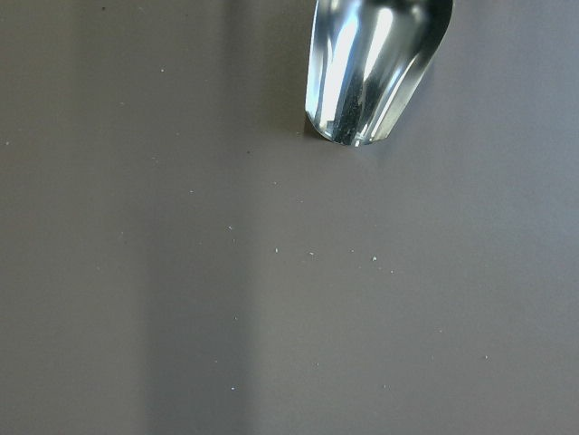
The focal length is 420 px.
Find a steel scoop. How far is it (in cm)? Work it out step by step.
Pixel: (373, 49)
Opposite edges: (309, 65), (422, 74)
Apparent size = √((422 - 309)² + (74 - 65)²) = 113 px
True size ≈ 8.5 cm
Distance from the camera = focal length × true size / apparent size = 420 × 8.5 / 113 = 31.6 cm
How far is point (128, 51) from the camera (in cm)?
34.4
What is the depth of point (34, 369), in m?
0.35
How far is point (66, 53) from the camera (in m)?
0.34
